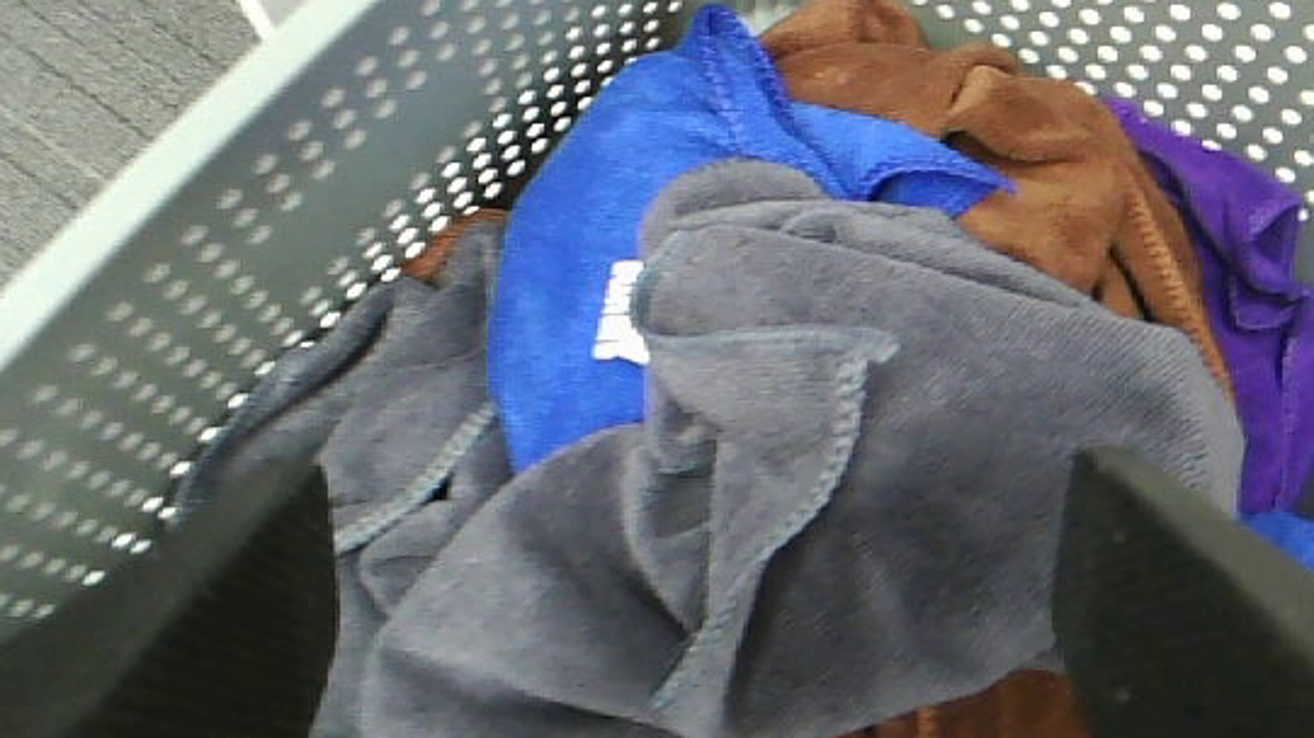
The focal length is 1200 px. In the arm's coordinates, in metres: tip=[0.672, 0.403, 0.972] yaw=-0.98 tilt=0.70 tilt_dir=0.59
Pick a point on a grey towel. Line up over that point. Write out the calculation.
Grey towel: at (892, 428)
Where the gripper would land: (671, 601)
Offset right in the picture ≈ 0.047 m
Offset up in the picture ≈ 0.036 m
Picture right, in the arm's axes = (cos(yaw), sin(yaw)) = (cos(-0.98), sin(-0.98)) = (0.557, -0.830)
Picture up, in the arm's axes = (-sin(yaw), cos(yaw)) = (0.830, 0.557)
Move = offset right × picture right + offset up × picture up = 0.047 × (0.557, -0.830) + 0.036 × (0.830, 0.557) = (0.056, -0.019) m
New position = tip + move = (0.672, 0.403) + (0.056, -0.019) = (0.728, 0.384) m
Length of the move = √(0.056² + (-0.019)²) = 0.059 m
Lined up to begin with (within 0.02 m)? 0.059 ≥ 0.02, so no
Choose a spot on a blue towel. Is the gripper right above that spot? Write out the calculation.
Blue towel: at (579, 234)
Where the gripper would land: (671, 601)
Offset right in the picture ≈ -0.026 m
Offset up in the picture ≈ 0.094 m
Picture right, in the arm's axes = (cos(yaw), sin(yaw)) = (cos(-0.98), sin(-0.98)) = (0.557, -0.830)
Picture up, in the arm's axes = (-sin(yaw), cos(yaw)) = (0.830, 0.557)
Move = offset right × picture right + offset up × picture up = -0.026 × (0.557, -0.830) + 0.094 × (0.830, 0.557) = (0.064, 0.074) m
New position = tip + move = (0.672, 0.403) + (0.064, 0.074) = (0.736, 0.477) m
Length of the move = √(0.064² + 0.074²) = 0.098 m
Lined up (within 0.02 m)? 0.098 ≥ 0.02, so no
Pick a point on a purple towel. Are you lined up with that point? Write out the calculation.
Purple towel: at (1244, 256)
Where the gripper would land: (671, 601)
Offset right in the picture ≈ 0.164 m
Offset up in the picture ≈ 0.099 m
Picture right, in the arm's axes = (cos(yaw), sin(yaw)) = (cos(-0.98), sin(-0.98)) = (0.557, -0.830)
Picture up, in the arm's axes = (-sin(yaw), cos(yaw)) = (0.830, 0.557)
Move = offset right × picture right + offset up × picture up = 0.164 × (0.557, -0.830) + 0.099 × (0.830, 0.557) = (0.174, -0.081) m
New position = tip + move = (0.672, 0.403) + (0.174, -0.081) = (0.846, 0.322) m
Length of the move = √(0.174² + (-0.081)²) = 0.192 m
Lined up (within 0.02 m)? 0.192 ≥ 0.02, so no
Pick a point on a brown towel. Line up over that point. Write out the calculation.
Brown towel: at (989, 122)
Where the gripper would land: (671, 601)
Offset right in the picture ≈ 0.083 m
Offset up in the picture ≈ 0.124 m
Picture right, in the arm's axes = (cos(yaw), sin(yaw)) = (cos(-0.98), sin(-0.98)) = (0.557, -0.830)
Picture up, in the arm's axes = (-sin(yaw), cos(yaw)) = (0.830, 0.557)
Move = offset right × picture right + offset up × picture up = 0.083 × (0.557, -0.830) + 0.124 × (0.830, 0.557) = (0.149, 0.000) m
New position = tip + move = (0.672, 0.403) + (0.149, 0.000) = (0.821, 0.403) m
Length of the move = √(0.149² + 0.000²) = 0.149 m
Lined up to begin with (within 0.02 m)? 0.149 ≥ 0.02, so no
